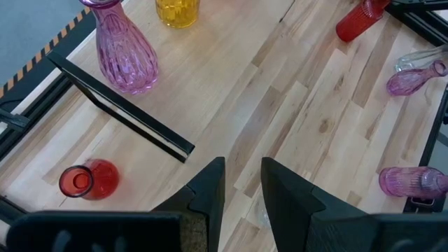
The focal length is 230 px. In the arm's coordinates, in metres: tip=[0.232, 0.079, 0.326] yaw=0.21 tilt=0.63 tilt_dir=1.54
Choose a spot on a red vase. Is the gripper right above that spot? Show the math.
Red vase: at (89, 179)
Going straight down, the gripper lands at: (201, 182)
Gap right in the image ≈ -0.162 m
Gap up in the image ≈ 0.001 m
Image right, in the arm's axes = (cos(yaw), sin(yaw)) = (cos(0.21), sin(0.21)) = (0.978, 0.208)
Image up, in the arm's axes = (-sin(yaw), cos(yaw)) = (-0.208, 0.978)
Move = gap right × image right + gap up × image up = -0.162 × (0.978, 0.208) + 0.001 × (-0.208, 0.978) = (-0.159, -0.033) m
Target = tip + move = (0.232, 0.079) + (-0.159, -0.033) = (0.073, 0.046) m
Distance to move = √((-0.159)² + (-0.033)²) = 0.162 m
Lined up (within 0.02 m)? 0.162 ≥ 0.02, so no
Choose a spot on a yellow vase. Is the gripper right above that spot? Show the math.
Yellow vase: at (178, 11)
Going straight down, the gripper lands at: (201, 182)
Gap right in the image ≈ -0.050 m
Gap up in the image ≈ 0.218 m
Image right, in the arm's axes = (cos(yaw), sin(yaw)) = (cos(0.21), sin(0.21)) = (0.978, 0.208)
Image up, in the arm's axes = (-sin(yaw), cos(yaw)) = (-0.208, 0.978)
Move = gap right × image right + gap up × image up = -0.050 × (0.978, 0.208) + 0.218 × (-0.208, 0.978) = (-0.094, 0.203) m
Target = tip + move = (0.232, 0.079) + (-0.094, 0.203) = (0.138, 0.282) m
Distance to move = √((-0.094)² + 0.203²) = 0.224 m
Lined up (within 0.02 m)? 0.224 ≥ 0.02, so no
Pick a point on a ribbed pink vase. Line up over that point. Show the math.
Ribbed pink vase: at (127, 53)
Going straight down, the gripper lands at: (201, 182)
Gap right in the image ≈ -0.096 m
Gap up in the image ≈ 0.127 m
Image right, in the arm's axes = (cos(yaw), sin(yaw)) = (cos(0.21), sin(0.21)) = (0.978, 0.208)
Image up, in the arm's axes = (-sin(yaw), cos(yaw)) = (-0.208, 0.978)
Move = gap right × image right + gap up × image up = -0.096 × (0.978, 0.208) + 0.127 × (-0.208, 0.978) = (-0.120, 0.104) m
Target = tip + move = (0.232, 0.079) + (-0.120, 0.104) = (0.112, 0.183) m
Distance to move = √((-0.120)² + 0.104²) = 0.159 m
Lined up before the move (within 0.02 m)? 0.159 ≥ 0.02, so no
